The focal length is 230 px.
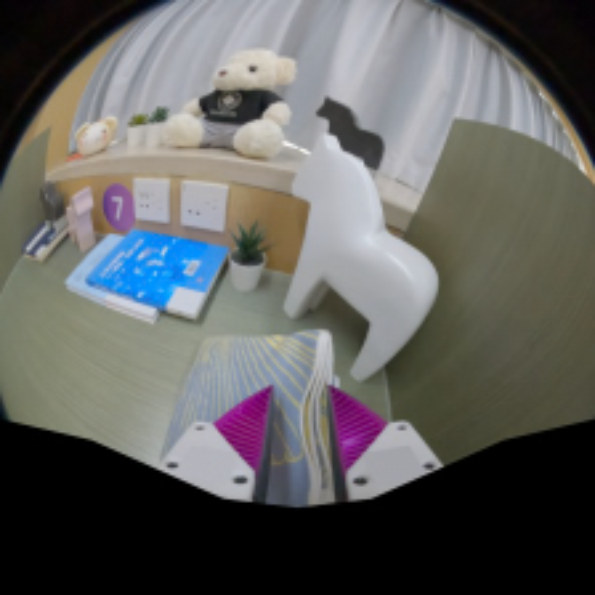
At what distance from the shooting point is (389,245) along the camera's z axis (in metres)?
0.232

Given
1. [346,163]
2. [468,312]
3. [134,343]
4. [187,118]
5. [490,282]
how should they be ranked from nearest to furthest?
[490,282] < [468,312] < [346,163] < [134,343] < [187,118]

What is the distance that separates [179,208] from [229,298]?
0.644ft

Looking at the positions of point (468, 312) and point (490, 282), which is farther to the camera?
point (468, 312)

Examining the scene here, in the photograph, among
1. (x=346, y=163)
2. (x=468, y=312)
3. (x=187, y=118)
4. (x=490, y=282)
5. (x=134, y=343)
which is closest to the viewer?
(x=490, y=282)

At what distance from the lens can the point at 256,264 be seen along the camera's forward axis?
380 millimetres

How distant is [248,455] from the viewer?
7.9 centimetres

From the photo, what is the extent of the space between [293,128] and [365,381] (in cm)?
71.8

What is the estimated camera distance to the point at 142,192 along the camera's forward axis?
33.3 centimetres

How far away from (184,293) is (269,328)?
13.9 centimetres

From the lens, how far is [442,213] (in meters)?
0.261

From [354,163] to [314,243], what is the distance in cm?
11.1

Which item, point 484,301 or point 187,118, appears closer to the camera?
point 484,301

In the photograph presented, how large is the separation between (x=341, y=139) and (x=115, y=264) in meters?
0.459

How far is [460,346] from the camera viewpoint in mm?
192

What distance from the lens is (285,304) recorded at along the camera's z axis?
0.374 meters

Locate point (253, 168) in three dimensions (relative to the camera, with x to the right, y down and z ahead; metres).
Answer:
(-0.069, -0.199, 0.318)

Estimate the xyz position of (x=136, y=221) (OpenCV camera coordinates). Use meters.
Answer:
(-0.338, -0.157, 0.381)

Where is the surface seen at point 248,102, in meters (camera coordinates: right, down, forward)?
(-0.088, -0.346, 0.293)

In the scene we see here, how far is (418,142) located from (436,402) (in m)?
0.823

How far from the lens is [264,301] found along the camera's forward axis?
1.267 ft

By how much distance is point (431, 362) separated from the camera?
23.4 centimetres

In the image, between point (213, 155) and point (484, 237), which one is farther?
point (213, 155)
